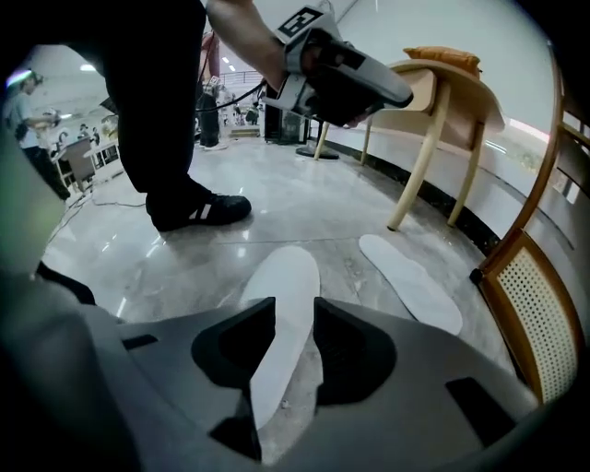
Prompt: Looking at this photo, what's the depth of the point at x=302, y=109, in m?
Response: 0.164

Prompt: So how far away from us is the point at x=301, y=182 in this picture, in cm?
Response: 59.6

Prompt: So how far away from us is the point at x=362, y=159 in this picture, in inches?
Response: 41.6

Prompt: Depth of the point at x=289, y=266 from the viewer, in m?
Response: 0.253

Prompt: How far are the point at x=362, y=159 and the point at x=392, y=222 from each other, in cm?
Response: 96.0

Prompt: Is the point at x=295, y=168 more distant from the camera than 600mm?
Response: Yes

